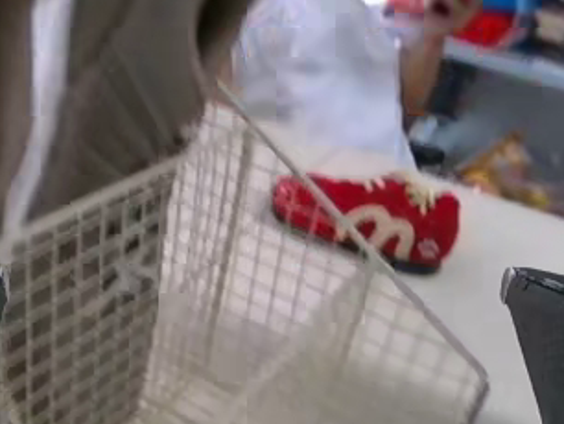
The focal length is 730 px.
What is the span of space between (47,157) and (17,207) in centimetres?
2.6

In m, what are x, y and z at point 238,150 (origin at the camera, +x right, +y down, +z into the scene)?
(-0.021, -0.030, 0.352)

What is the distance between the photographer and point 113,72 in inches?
10.13

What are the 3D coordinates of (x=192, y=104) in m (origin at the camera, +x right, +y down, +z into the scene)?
(-0.033, -0.040, 0.268)

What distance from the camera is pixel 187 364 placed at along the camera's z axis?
41.7cm

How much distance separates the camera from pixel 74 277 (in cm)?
26.9

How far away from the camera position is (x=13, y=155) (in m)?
0.195

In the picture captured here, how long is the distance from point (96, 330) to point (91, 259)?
46mm

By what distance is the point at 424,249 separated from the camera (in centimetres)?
62.0

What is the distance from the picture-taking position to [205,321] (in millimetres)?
399

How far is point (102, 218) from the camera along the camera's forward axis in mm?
260

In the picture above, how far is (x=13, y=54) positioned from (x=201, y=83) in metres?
0.088

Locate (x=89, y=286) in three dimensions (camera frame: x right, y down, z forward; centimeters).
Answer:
(-7.7, 3.0, 28.4)

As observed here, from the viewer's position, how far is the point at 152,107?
0.261 meters

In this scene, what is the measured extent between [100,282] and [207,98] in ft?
0.283

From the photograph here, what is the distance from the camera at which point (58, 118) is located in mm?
270
